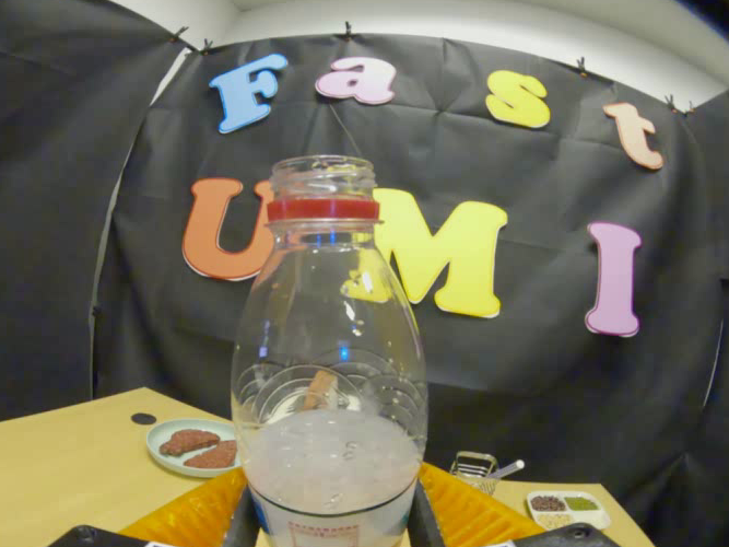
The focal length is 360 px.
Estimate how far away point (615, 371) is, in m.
0.610
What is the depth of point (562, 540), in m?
0.062
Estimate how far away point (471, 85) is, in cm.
73.5
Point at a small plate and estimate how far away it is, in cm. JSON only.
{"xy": [168, 428], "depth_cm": 61.9}
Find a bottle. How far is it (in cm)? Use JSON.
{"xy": [328, 387], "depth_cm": 9.3}
